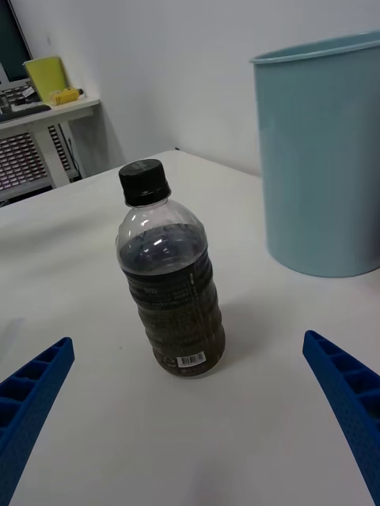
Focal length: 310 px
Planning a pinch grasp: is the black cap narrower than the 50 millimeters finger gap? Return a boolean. true
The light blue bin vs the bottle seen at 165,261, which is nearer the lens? the bottle
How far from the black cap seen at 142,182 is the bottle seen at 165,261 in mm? 53 millimeters
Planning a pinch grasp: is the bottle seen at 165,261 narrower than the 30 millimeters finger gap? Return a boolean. false
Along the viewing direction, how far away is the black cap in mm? 194 millimeters
